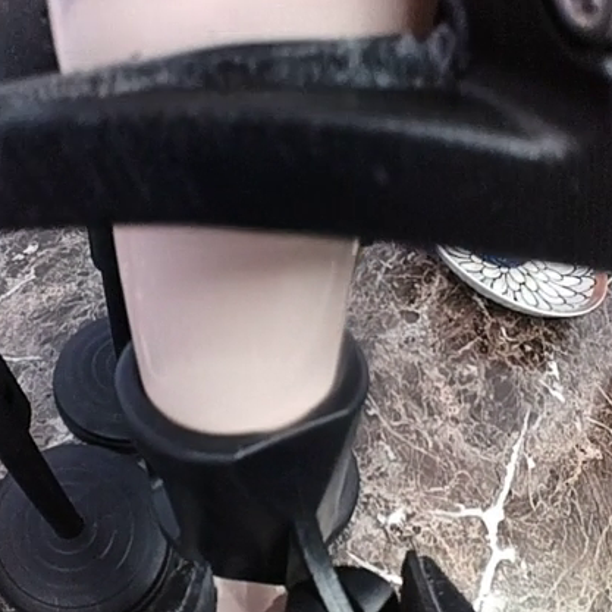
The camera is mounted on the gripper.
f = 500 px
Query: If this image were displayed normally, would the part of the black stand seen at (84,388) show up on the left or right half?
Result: left
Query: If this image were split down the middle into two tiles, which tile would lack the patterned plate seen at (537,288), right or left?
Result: left
